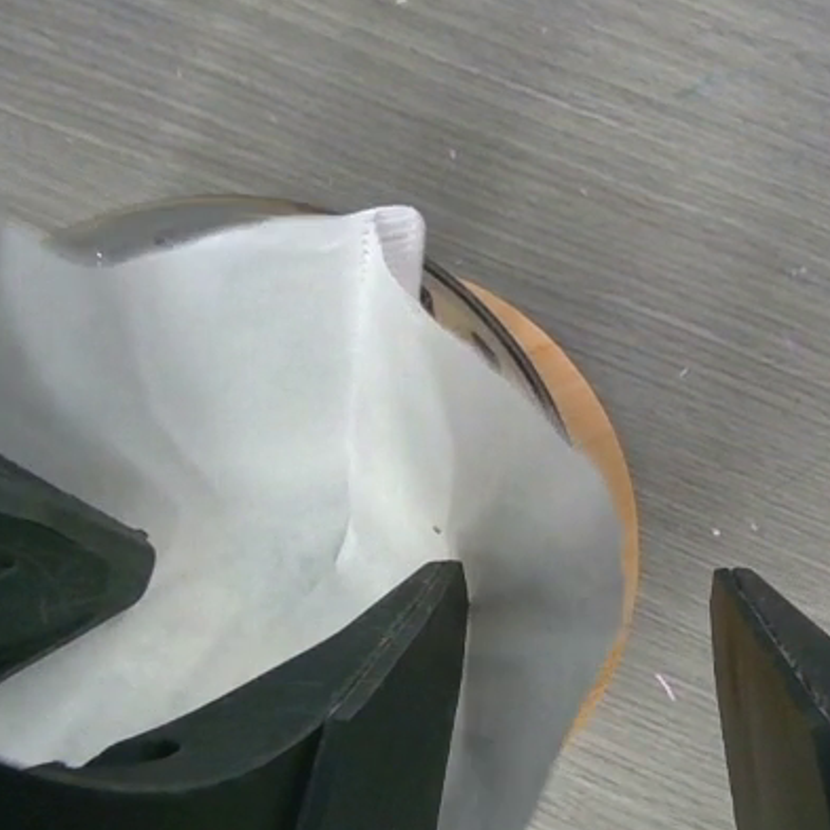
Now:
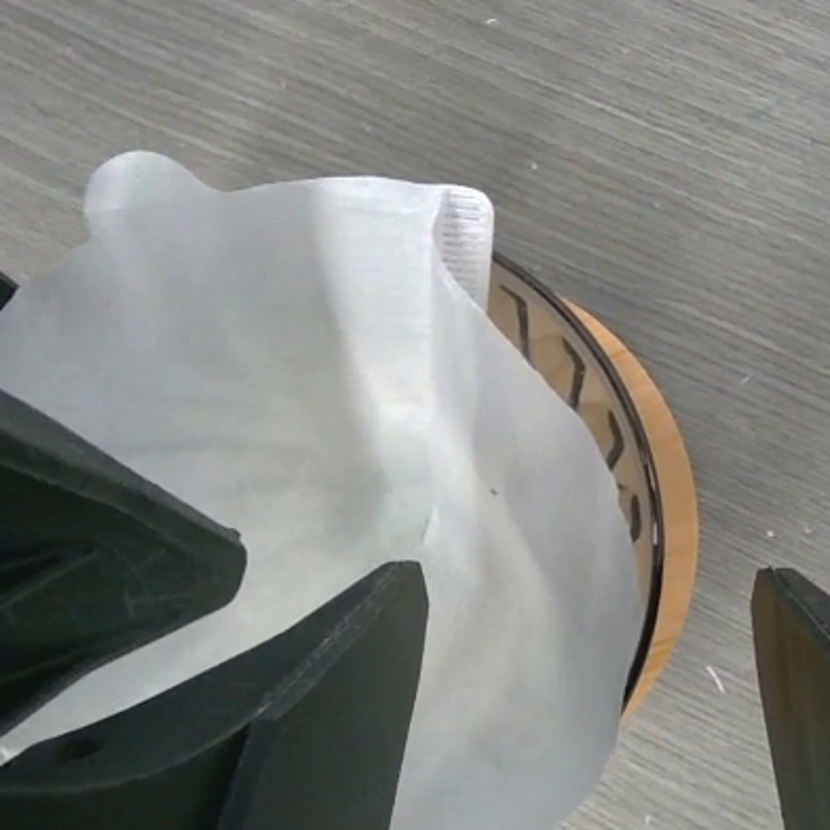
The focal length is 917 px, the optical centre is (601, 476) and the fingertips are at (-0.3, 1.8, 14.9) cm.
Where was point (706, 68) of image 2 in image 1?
[630, 46]
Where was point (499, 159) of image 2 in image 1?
[415, 147]
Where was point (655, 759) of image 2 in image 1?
[606, 774]
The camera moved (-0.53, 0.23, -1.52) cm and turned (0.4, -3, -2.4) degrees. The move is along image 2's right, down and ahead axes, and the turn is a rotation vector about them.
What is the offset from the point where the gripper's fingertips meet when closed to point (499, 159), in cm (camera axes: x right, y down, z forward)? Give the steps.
In image 1: (415, 147)
Lens distortion: small
Corrected for the turn = (415, 147) rotated by (-0.4, 3, 2.4) degrees = (478, 151)
Shift in x = 478 - 499 = -21 px
Pixels from centre = 478 - 601 = -123 px
Depth = (focal length · move right - pixels from centre · move ahead) / shift = (917 · (-0.53) - (-123) · (-1.52)) / (-21) = (-486.01 - 186.96) / (-21) = -672.97 / (-21) = 32.0 cm
Right of the camera = (x - centre x) · depth / focal length = (499 - 601) · 32.0 / 917 = -3.6 cm
Down from the camera = (y - centre y) · depth / focal length = (159 - 476) · 32.0 / 917 = -11.1 cm
From the fingertips = (right, down, depth) - fingertips = (-3.6, -11.1, 32.0) - (-0.3, 1.8, 14.9) = (-3.3, -12.9, 17.1) cm
If I closed now, would that point be between the fingertips? no
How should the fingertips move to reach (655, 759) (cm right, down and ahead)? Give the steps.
In image 1: (606, 774)
Lens distortion: small
Corrected for the turn = (606, 774) rotated by (-0.4, 3, 2.4) degrees = (641, 782)
Shift in y = 782 - 759 = 23 px
Pixels from centre = 782 - 476 = 306 px
Depth = (focal length · move down - pixels from centre · move ahead) / shift = (917 · 0.23 - 306 · (-1.52)) / 23 = (210.91 - (-465.12)) / 23 = 676.03 / 23 = 29.4 cm
Right of the camera = (x - centre x) · depth / focal length = (655 - 601) · 29.4 / 917 = 1.7 cm
Down from the camera = (y - centre y) · depth / focal length = (759 - 476) · 29.4 / 917 = 9.1 cm
From the fingertips = (right, down, depth) - fingertips = (1.7, 9.1, 29.4) - (-0.3, 1.8, 14.9) = (2.0, 7.3, 14.5) cm
If I closed now, would that point be between the fingertips? no
